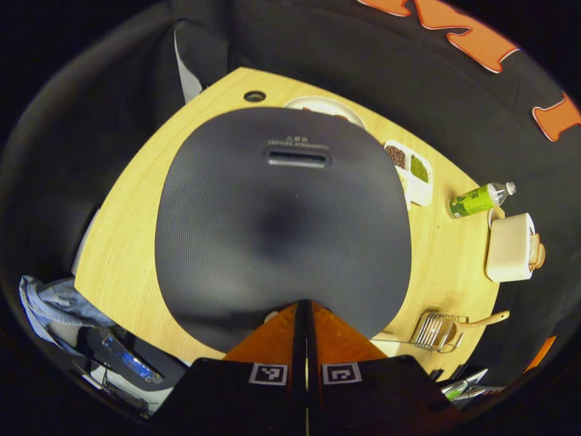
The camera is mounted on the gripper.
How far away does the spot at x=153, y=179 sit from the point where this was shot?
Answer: Seen from the camera, the spot at x=153, y=179 lies at a depth of 0.336 metres.
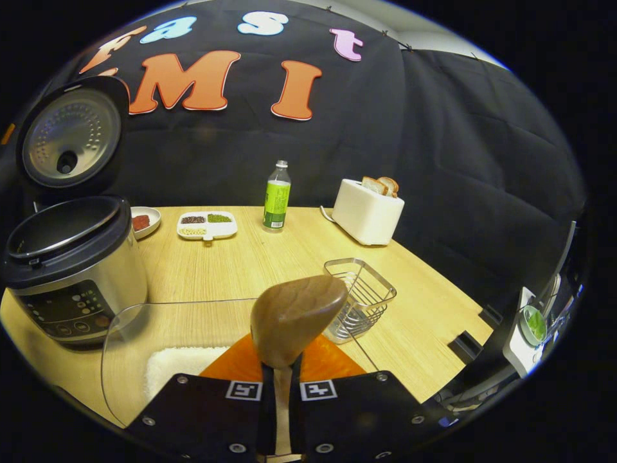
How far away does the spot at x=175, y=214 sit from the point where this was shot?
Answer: Seen from the camera, the spot at x=175, y=214 lies at a depth of 0.529 metres.
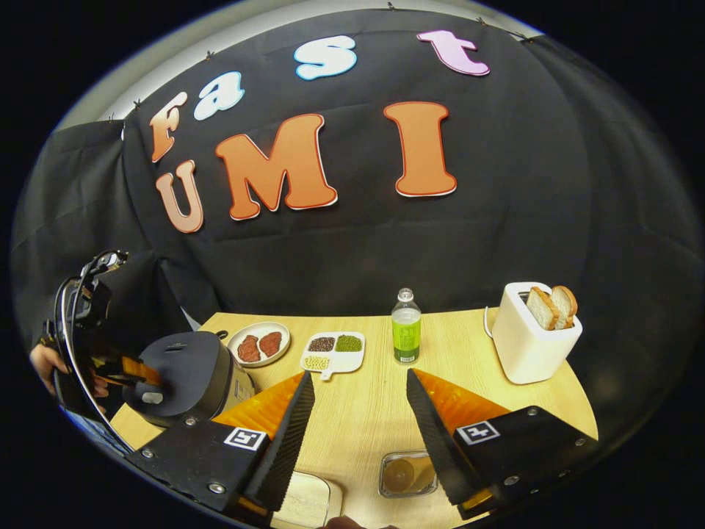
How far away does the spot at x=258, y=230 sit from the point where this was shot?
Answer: Seen from the camera, the spot at x=258, y=230 lies at a depth of 0.670 metres.
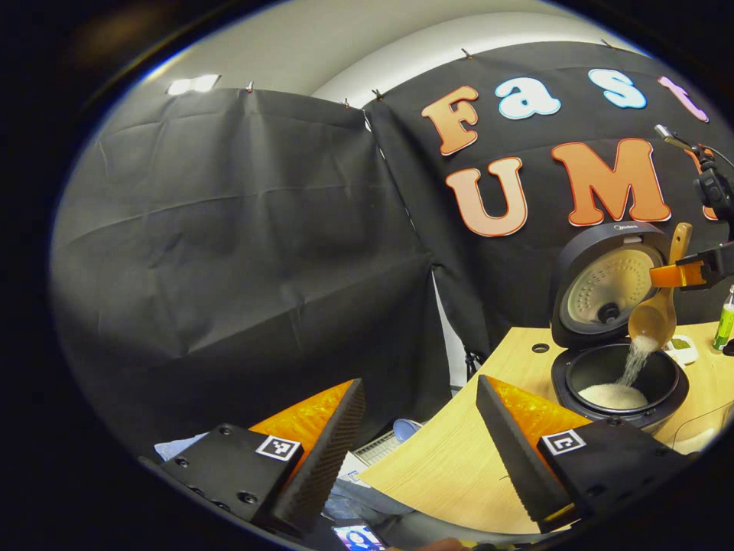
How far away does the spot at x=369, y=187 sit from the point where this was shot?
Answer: Seen from the camera, the spot at x=369, y=187 lies at a depth of 0.964 metres.
